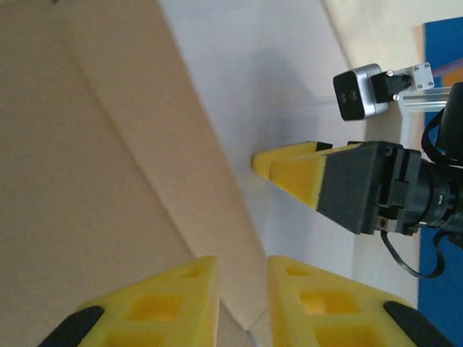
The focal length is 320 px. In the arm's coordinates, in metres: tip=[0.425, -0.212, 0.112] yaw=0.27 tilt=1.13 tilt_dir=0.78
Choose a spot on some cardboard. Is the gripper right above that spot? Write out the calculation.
Cardboard: at (109, 185)
Spot straight below the gripper: (61, 235)
Error right in the picture ≈ 0.025 m
Error up in the picture ≈ 0.020 m
Picture right, in the arm's axes = (cos(yaw), sin(yaw)) = (cos(0.27), sin(0.27)) = (0.964, 0.267)
Picture up, in the arm's axes = (-sin(yaw), cos(yaw)) = (-0.267, 0.964)
Move = error right × picture right + error up × picture up = 0.025 × (0.964, 0.267) + 0.020 × (-0.267, 0.964) = (0.019, 0.026) m
Goal = tip + move = (0.425, -0.212) + (0.019, 0.026) = (0.444, -0.186) m
Distance to move = √(0.019² + 0.026²) = 0.032 m
Lined up (within 0.02 m)? 0.032 ≥ 0.02, so no
